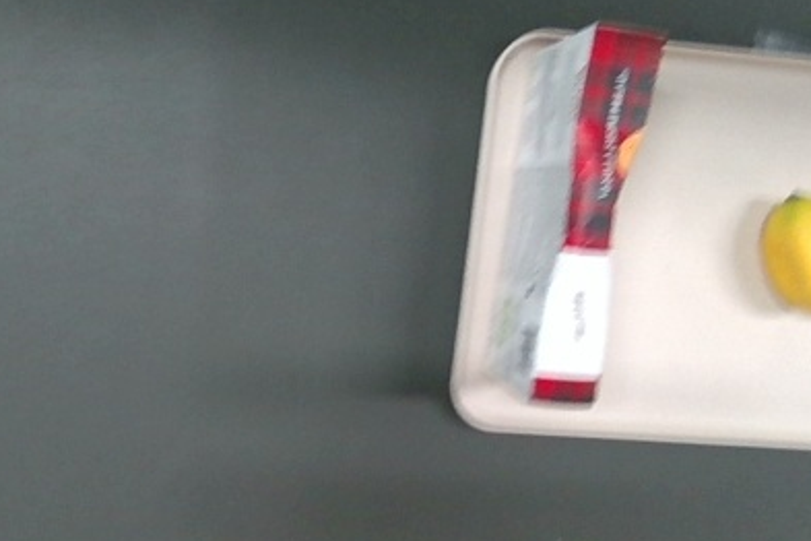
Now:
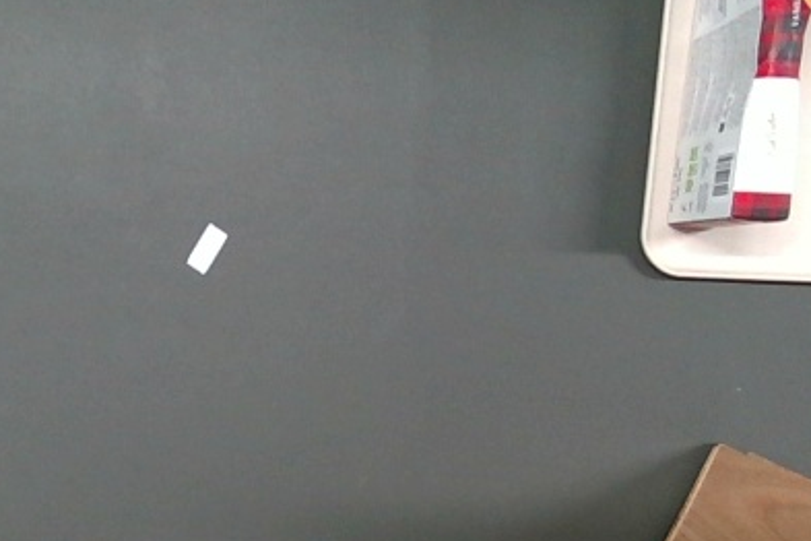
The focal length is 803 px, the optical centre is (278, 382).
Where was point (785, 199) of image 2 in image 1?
[590, 386]
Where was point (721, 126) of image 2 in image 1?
[529, 290]
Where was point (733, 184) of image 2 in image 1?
[535, 366]
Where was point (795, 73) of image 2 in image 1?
[605, 244]
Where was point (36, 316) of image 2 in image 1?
out of view
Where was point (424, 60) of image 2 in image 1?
[207, 176]
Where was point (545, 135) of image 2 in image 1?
[348, 266]
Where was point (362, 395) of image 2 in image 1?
out of view
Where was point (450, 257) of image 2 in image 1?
[239, 400]
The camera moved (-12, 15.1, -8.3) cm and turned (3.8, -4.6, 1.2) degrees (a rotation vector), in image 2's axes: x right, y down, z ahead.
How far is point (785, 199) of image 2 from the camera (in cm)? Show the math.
Same point in image 1: (590, 386)
Lens distortion: small
Without the rotation = (590, 386) rotated by (-3.8, 4.6, -1.2) degrees = (668, 433)
Disparity in y = 433 - 199 = 234 px
Pixels from centre = 433 - 382 = 51 px
Depth = (focal length * move down - pixels from centre * move ahead) / disparity = (803 * 15.1 - 51 * (-8.3)) / 234 = (12125.3 - (-423.3)) / 234 = 12548.6 / 234 = 53.6 cm
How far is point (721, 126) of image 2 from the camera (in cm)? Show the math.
Same point in image 1: (529, 290)
Lens distortion: small
Without the rotation = (529, 290) rotated by (-3.8, 4.6, -1.2) degrees = (599, 336)
Disparity in y = 336 - 126 = 210 px
Pixels from centre = 336 - 382 = -46 px
Depth = (focal length * move down - pixels from centre * move ahead) / disparity = (803 * 15.1 - (-46) * (-8.3)) / 210 = (12125.3 - 381.8) / 210 = 11743.5 / 210 = 55.9 cm
